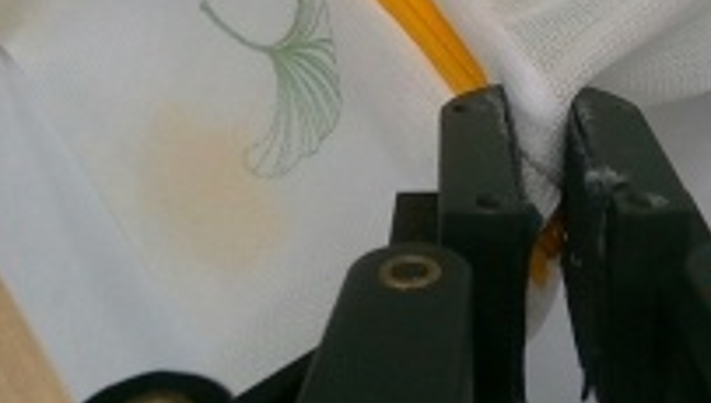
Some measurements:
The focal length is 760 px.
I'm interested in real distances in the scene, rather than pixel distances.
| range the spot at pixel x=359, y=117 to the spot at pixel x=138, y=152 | 2.5 inches |
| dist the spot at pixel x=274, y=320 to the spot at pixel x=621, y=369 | 4.4 inches |
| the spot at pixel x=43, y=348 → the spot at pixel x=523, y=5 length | 5.9 inches |
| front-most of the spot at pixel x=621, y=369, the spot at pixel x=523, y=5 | the spot at pixel x=621, y=369 |
